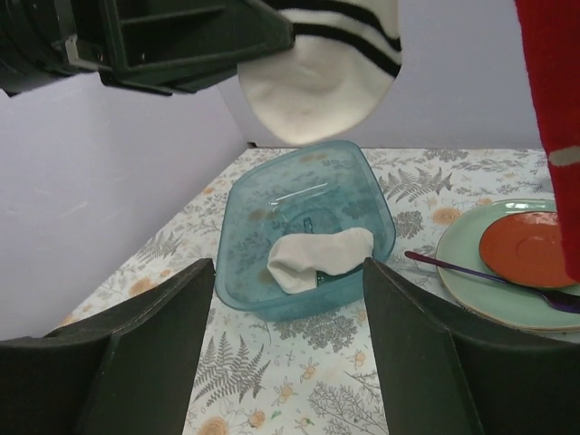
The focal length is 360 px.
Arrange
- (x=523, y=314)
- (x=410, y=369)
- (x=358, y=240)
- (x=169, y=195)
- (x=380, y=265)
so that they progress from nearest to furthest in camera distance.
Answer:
1. (x=410, y=369)
2. (x=380, y=265)
3. (x=523, y=314)
4. (x=358, y=240)
5. (x=169, y=195)

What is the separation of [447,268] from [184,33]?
0.391m

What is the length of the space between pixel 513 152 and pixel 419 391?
0.618 m

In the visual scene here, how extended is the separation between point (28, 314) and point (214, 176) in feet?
1.710

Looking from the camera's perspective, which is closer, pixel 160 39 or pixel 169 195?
pixel 160 39

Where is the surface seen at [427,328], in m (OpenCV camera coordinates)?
(0.031, 0.024, 0.079)

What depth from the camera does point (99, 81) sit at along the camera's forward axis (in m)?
0.730

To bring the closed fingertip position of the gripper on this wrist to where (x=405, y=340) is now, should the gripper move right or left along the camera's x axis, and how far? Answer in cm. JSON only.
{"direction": "right", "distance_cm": 3.2}

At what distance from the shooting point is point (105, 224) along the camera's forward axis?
0.778 m

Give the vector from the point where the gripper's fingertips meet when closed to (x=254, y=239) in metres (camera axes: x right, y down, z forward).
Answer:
(-0.066, 0.015, 0.514)

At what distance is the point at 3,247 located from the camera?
64.8cm

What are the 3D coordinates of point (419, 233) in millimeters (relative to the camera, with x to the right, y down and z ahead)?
(189, 17, 522)

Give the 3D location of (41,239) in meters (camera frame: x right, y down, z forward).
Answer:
(-0.489, 0.036, 0.691)

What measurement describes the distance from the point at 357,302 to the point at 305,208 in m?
0.252

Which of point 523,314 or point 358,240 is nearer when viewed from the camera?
point 523,314

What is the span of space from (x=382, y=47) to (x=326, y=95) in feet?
0.104

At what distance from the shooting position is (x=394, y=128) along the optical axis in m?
0.725

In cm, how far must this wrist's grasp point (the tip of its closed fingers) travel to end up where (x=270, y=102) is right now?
8.0

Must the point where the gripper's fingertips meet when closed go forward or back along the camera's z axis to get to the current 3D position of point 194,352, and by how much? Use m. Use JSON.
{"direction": "back", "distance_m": 0.028}

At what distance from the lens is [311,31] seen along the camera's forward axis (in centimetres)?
15.5

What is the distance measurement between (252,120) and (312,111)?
837 millimetres

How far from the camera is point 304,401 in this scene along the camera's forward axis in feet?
1.298

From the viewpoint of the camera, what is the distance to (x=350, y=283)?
1.328 ft

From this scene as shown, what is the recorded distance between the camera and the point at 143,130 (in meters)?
0.815

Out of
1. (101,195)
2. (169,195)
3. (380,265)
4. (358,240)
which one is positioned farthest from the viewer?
(169,195)

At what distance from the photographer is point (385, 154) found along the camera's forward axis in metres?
0.716

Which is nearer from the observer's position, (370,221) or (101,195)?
(370,221)
